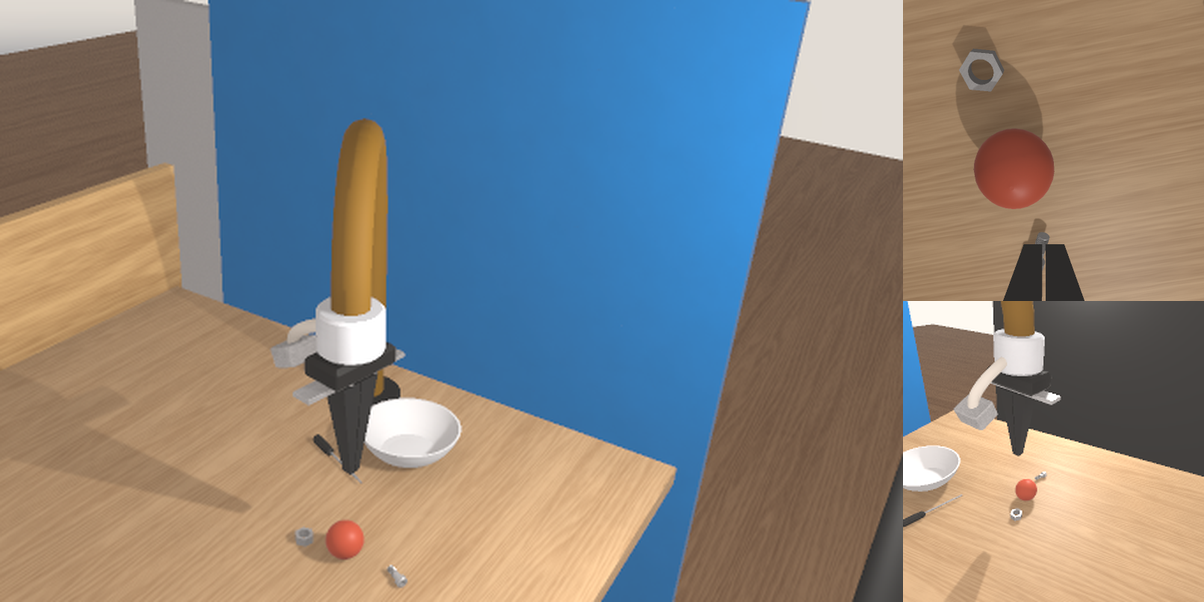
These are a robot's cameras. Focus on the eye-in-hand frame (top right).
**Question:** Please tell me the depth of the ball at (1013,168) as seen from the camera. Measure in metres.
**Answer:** 0.181

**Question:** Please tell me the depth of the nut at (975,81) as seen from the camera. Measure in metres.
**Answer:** 0.197

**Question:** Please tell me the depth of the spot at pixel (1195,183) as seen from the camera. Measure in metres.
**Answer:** 0.234

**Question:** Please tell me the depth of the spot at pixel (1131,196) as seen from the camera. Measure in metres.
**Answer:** 0.236

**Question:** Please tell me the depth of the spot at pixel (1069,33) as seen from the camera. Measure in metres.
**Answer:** 0.196

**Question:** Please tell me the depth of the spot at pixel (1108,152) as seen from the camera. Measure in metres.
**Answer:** 0.223

